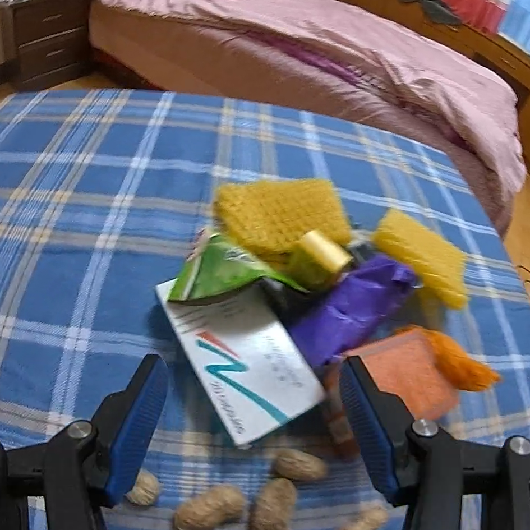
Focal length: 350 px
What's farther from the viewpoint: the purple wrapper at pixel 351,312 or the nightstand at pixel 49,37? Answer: The nightstand.
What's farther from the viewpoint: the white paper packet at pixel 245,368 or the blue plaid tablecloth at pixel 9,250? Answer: The blue plaid tablecloth.
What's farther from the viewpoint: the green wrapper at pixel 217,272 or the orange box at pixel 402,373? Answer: The green wrapper.
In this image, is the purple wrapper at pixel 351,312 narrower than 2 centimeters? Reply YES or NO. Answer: NO.
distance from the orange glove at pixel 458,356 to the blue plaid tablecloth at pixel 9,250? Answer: 26.4 centimeters.
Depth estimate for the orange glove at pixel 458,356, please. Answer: 14.4 centimeters.
